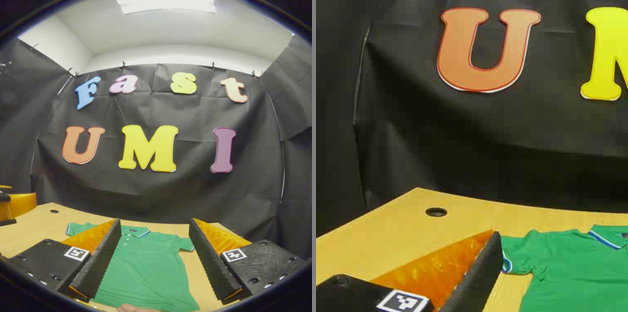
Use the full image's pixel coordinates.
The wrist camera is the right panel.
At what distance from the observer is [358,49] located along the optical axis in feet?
2.65

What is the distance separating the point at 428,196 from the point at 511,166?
254mm

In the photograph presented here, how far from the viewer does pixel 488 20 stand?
2.161 ft

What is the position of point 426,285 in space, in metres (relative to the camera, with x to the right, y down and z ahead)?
(-0.024, 0.061, 0.100)

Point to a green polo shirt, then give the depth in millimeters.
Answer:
(589,311), 275 millimeters

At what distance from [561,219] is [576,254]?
0.17m

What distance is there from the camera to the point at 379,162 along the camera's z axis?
0.88 meters

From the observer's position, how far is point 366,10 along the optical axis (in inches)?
30.38

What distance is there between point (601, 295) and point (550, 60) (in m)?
0.60

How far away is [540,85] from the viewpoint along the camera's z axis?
624mm

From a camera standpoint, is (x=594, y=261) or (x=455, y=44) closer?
(x=594, y=261)

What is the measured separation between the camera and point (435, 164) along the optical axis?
0.80 meters

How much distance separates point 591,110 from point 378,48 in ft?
2.38

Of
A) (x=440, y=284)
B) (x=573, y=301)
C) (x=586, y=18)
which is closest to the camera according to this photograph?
(x=440, y=284)

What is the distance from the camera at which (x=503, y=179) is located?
71.4cm

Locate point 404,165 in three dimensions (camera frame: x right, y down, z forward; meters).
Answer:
(-0.220, 0.039, 0.841)

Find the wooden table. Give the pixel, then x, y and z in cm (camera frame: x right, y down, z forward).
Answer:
[378,245], at (-19.4, 19.3, 46.3)

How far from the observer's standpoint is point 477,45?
677 millimetres
